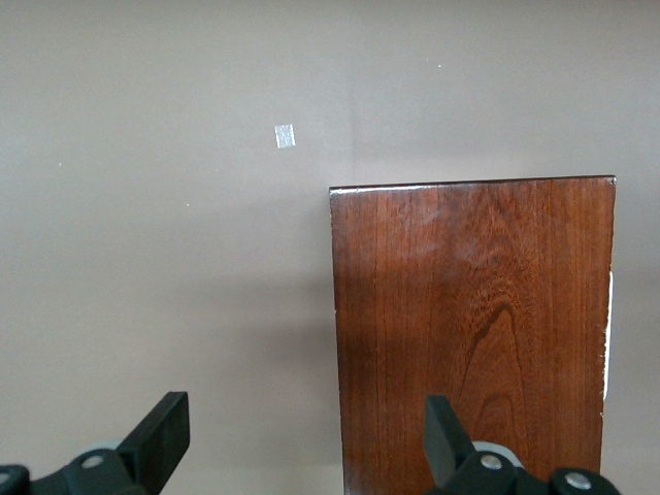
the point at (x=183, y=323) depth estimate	58.4 cm
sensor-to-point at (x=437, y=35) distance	53.2 cm
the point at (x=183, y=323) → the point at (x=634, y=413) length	70.3 cm
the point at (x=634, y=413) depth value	61.4 cm
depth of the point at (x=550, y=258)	36.2 cm
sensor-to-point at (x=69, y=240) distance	56.4 cm
